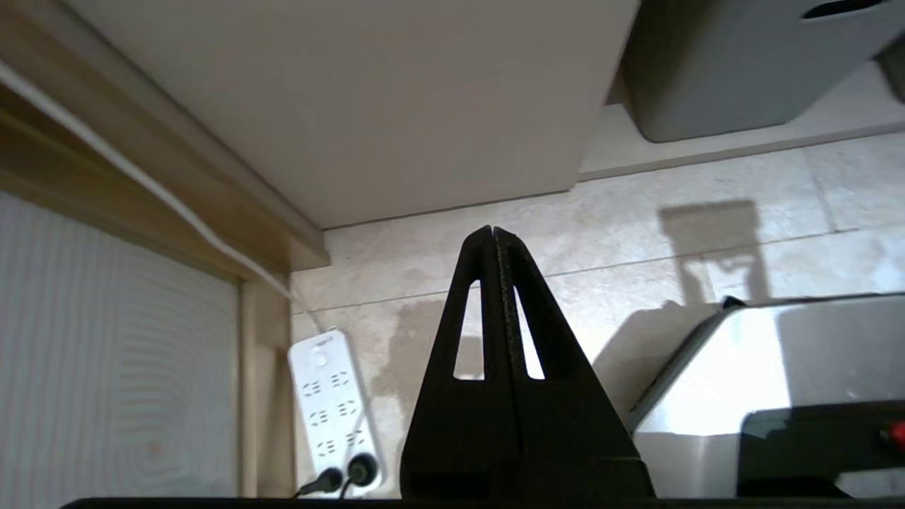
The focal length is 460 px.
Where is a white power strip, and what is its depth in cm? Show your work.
Pixel: (325, 377)
Edge pixels: (304, 425), (365, 407)
Size in the image = sqrt((365 - 304)^2 + (425 - 407)^2) = 64 px
Real size ≈ 9.3 cm
Distance = focal length * real size / size in the image = 460 * 9.3 / 64 = 66.8 cm
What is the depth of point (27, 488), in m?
0.325
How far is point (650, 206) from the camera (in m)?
0.723
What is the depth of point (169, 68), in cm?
36.7
